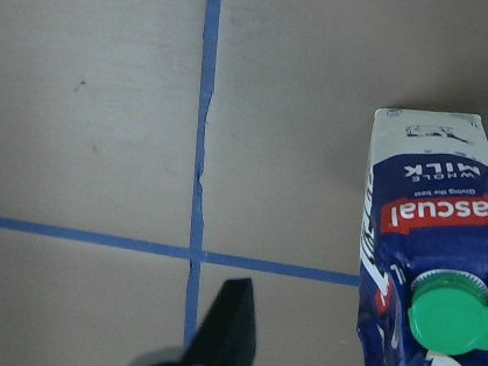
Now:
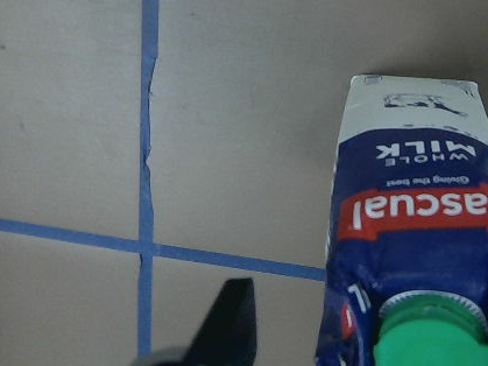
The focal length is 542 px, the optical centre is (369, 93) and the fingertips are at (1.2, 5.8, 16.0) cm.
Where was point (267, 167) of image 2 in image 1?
[302, 185]
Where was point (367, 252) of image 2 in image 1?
[403, 242]
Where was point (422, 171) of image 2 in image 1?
[440, 185]
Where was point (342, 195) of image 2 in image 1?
[381, 202]
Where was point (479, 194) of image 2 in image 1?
[482, 201]
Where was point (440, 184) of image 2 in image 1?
[454, 194]
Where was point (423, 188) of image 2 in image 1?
[441, 197]
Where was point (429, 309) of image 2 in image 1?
[447, 282]
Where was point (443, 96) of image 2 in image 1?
[453, 127]
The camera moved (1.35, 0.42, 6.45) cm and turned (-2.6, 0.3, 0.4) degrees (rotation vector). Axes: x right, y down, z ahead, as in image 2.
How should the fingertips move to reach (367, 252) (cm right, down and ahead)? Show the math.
Same point in image 1: (403, 242)
Lens distortion: small
Without the rotation = (403, 242) rotated by (2.6, -0.3, -0.4) degrees = (401, 216)
Shift in y = 216 - 252 = -36 px
Pixels from centre = 216 - 93 = 123 px
Depth = (focal length * move down - pixels from centre * move ahead) / shift = (542 * 0.42 - 123 * 6.45) / (-36) = (227.64 - 793.35) / (-36) = -565.71 / (-36) = 15.7 cm
Right of the camera = (x - centre x) * depth / focal length = (367 - 369) * 15.7 / 542 = -0.1 cm
Down from the camera = (y - centre y) * depth / focal length = (252 - 93) * 15.7 / 542 = 4.6 cm
From the fingertips = (right, down, depth) - fingertips = (-0.1, 4.6, 15.7) - (1.2, 5.8, 16.0) = (-1.3, -1.2, -0.3) cm
Between the fingers? maybe
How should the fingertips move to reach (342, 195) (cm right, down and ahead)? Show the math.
Same point in image 1: (381, 202)
Lens distortion: small
Without the rotation = (381, 202) rotated by (2.6, -0.3, -0.4) degrees = (379, 177)
Shift in x = 379 - 342 = 37 px
Pixels from centre = 379 - 369 = 10 px
Depth = (focal length * move right - pixels from centre * move ahead) / shift = (542 * 1.35 - 10 * 6.45) / 37 = (731.7 - 64.5) / 37 = 667.2 / 37 = 18.0 cm
Right of the camera = (x - centre x) * depth / focal length = (342 - 369) * 18.0 / 542 = -0.9 cm
Down from the camera = (y - centre y) * depth / focal length = (195 - 93) * 18.0 / 542 = 3.4 cm
From the fingertips = (right, down, depth) - fingertips = (-0.9, 3.4, 18.0) - (1.2, 5.8, 16.0) = (-2.1, -2.4, 2.0) cm
Between the fingers? no
